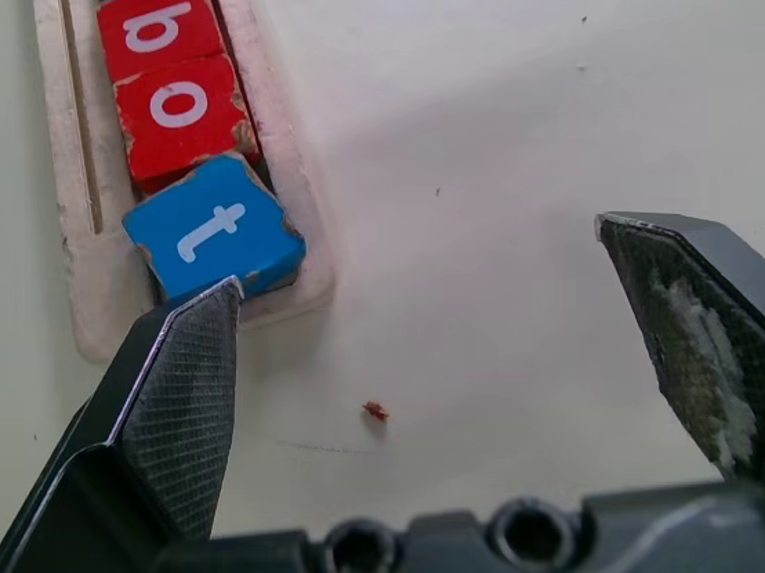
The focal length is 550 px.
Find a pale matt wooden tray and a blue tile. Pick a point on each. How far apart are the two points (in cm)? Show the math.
Pale matt wooden tray: at (108, 275), depth: about 12.3 cm
Blue tile: at (214, 227), depth: about 12.2 cm
Offset in the image plane: about 2.7 cm
Depth offset = 12.3 - 12.2 = 0.1 cm
Distance = sqrt(offset in the image plane^2 + depth offset^2) = sqrt(2.7^2 + 0.1^2) = 2.7 cm
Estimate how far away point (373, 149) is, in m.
0.149
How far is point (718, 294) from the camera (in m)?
0.068
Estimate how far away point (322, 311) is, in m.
0.128
